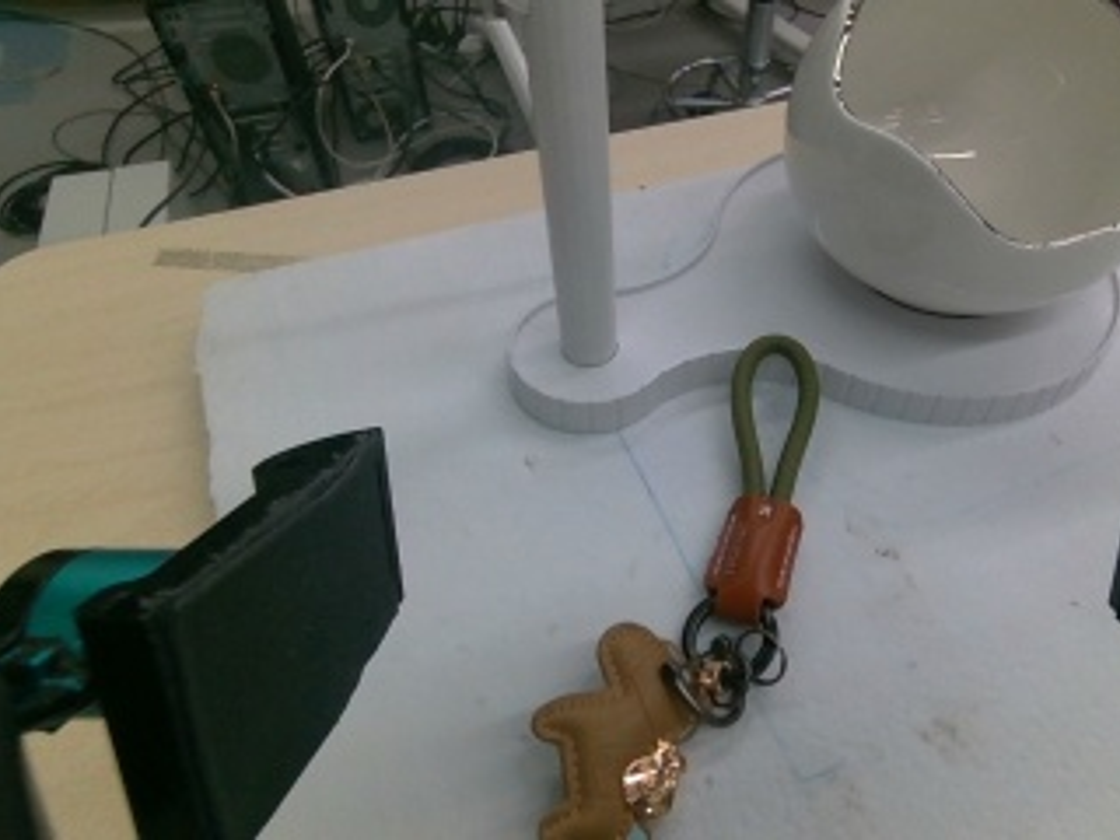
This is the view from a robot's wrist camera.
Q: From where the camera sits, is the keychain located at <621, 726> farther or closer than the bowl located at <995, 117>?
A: closer
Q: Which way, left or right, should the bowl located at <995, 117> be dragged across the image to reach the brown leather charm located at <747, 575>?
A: left
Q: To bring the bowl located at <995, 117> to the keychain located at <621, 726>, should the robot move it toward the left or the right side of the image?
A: left
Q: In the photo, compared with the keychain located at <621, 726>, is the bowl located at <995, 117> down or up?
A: up
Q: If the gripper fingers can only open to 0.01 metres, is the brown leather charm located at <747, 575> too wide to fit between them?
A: yes
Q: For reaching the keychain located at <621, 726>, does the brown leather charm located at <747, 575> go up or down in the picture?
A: down
